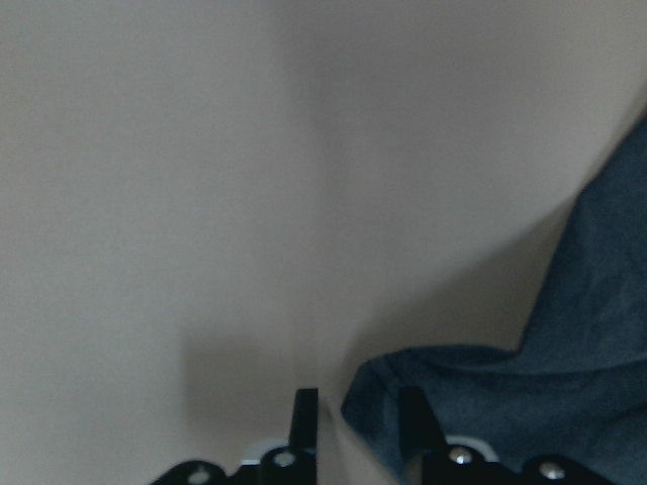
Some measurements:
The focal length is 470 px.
The depth of the surface at <96, 256> is seventeen centimetres.
The estimated distance from the surface at <473, 300> to the surface at <282, 137> is nine centimetres.
Measured point to point, the surface at <96, 256> and the surface at <241, 130> are seven centimetres apart.
Along the camera's viewing axis, the surface at <282, 137> is sixteen centimetres out.
The camera is separated from the surface at <33, 19> by fifteen centimetres.
